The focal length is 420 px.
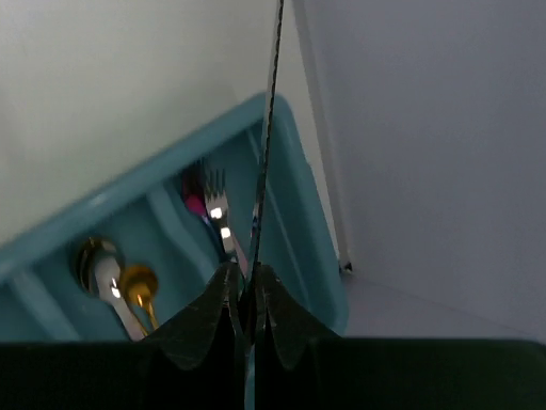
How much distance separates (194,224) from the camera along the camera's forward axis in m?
0.421

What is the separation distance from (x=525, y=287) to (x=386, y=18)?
0.329m

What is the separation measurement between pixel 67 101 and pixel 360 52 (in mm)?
322

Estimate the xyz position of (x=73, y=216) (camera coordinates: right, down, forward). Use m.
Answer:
(-0.127, 0.007, 0.258)

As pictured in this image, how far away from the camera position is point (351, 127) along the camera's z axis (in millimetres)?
545

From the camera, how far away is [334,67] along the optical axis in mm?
521

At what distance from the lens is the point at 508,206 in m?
0.451

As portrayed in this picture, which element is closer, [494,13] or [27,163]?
[27,163]

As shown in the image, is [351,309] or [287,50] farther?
[351,309]

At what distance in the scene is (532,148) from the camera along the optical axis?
1.344ft

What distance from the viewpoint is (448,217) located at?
50.6 centimetres

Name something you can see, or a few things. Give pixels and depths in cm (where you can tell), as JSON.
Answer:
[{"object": "thin knife", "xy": [270, 120]}, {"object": "teal tray", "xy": [307, 227], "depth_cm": 43.5}]

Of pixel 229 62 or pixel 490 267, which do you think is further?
pixel 490 267

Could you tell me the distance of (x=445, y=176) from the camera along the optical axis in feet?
1.596

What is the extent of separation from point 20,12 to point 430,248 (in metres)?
0.498

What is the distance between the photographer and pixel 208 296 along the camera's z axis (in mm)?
107

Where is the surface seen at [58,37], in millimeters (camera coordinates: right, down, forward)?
(-168, -131, 318)

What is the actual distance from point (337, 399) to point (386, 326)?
55.0 cm
